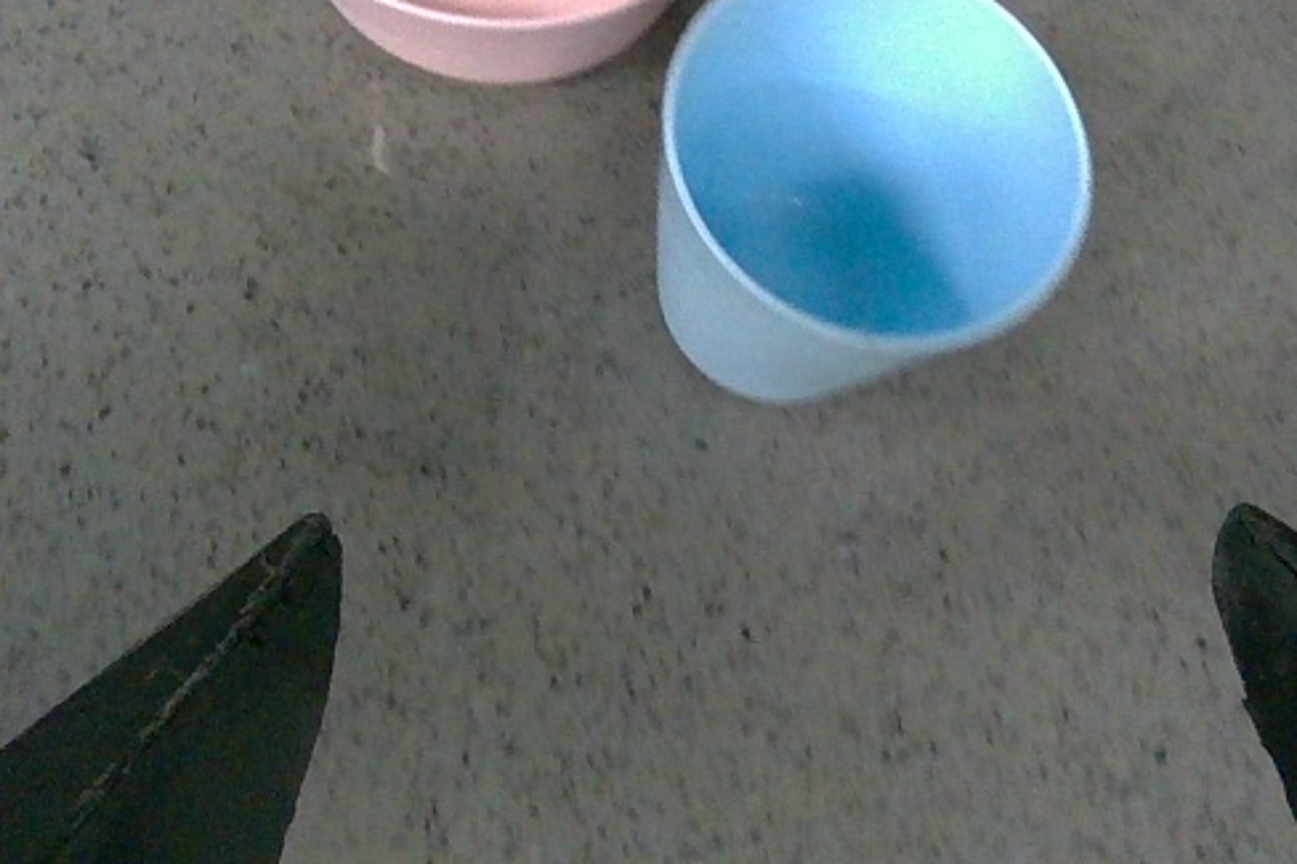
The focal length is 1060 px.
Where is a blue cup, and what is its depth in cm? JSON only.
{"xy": [878, 171], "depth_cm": 23.9}
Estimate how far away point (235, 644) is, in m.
0.078
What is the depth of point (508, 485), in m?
0.233
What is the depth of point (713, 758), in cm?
22.0
